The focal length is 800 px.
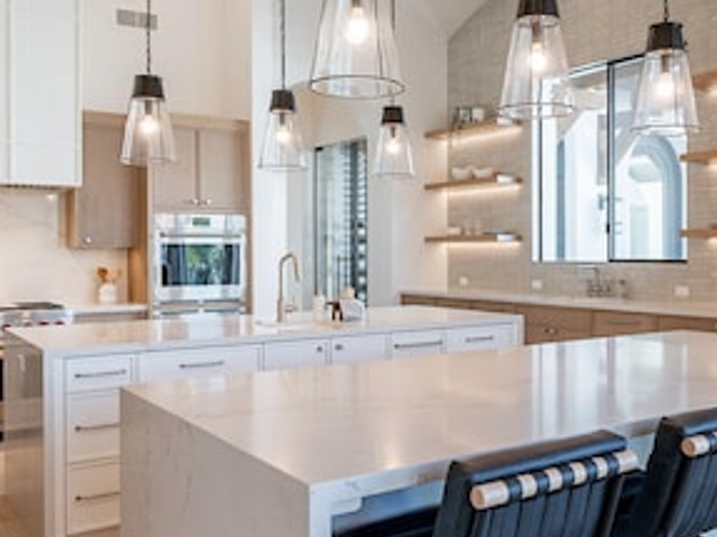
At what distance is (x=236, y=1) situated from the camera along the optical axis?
263 inches

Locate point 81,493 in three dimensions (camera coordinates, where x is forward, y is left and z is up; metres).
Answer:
(3.60, 1.16, -0.95)

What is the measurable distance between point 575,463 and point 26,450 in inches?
121

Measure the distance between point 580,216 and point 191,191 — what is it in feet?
10.3

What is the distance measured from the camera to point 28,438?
12.5 ft

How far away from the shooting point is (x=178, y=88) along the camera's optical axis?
680 cm

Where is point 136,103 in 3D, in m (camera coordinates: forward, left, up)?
(3.88, 1.02, 0.78)

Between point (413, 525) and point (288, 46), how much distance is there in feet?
19.7

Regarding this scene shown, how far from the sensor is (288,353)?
383 cm

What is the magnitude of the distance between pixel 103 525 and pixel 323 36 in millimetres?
2479

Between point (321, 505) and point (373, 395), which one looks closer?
point (321, 505)

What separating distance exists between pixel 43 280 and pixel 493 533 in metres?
5.61

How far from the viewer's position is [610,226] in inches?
244

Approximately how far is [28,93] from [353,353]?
11.1 ft

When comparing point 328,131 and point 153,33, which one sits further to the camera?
point 328,131

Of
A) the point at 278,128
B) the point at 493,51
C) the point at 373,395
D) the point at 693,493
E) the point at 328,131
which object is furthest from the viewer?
the point at 328,131

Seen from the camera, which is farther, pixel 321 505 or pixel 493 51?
pixel 493 51

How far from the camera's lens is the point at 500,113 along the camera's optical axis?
2834 mm

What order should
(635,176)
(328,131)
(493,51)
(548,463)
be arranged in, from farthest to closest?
(328,131) → (493,51) → (635,176) → (548,463)

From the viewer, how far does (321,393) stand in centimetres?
226

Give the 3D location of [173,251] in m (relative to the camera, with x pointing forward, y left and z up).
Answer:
(6.23, 1.36, 0.14)

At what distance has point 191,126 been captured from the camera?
20.8ft

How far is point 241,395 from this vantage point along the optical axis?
2252 millimetres
